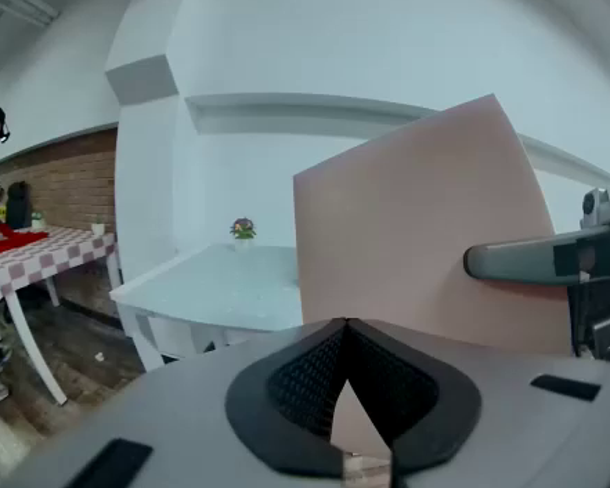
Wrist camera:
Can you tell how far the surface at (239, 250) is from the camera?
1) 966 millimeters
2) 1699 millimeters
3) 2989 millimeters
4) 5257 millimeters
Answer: 1
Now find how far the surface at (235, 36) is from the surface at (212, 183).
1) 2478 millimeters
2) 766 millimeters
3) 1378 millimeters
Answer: 2
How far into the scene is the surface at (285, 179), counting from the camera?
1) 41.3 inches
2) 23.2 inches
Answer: 1
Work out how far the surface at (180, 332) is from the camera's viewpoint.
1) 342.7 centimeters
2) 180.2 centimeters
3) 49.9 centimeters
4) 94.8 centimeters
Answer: 4
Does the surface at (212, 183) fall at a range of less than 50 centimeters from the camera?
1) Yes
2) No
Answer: 2
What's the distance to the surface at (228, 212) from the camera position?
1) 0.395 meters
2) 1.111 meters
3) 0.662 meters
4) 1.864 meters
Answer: 2
